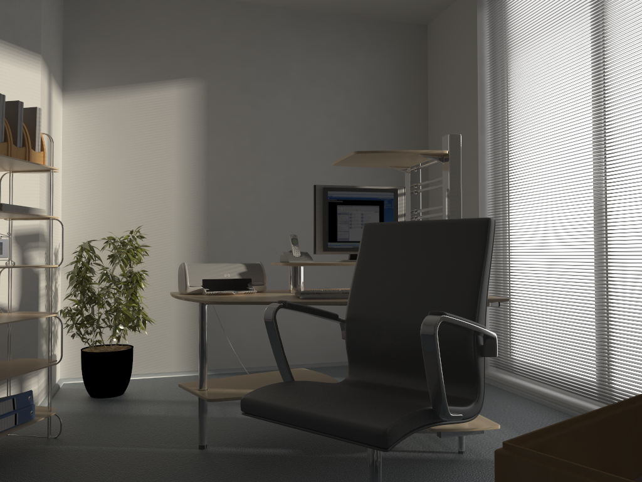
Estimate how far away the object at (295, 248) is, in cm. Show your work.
Opposite edges: (279, 260), (313, 260)
Actual size ≈ 17.9 cm
Size in the image = 313 − 279 = 34 px
Focal length ≈ 560 px
Distance = focal length × actual size / size in the image = 560 × 17.9 / 34 = 294.8 cm
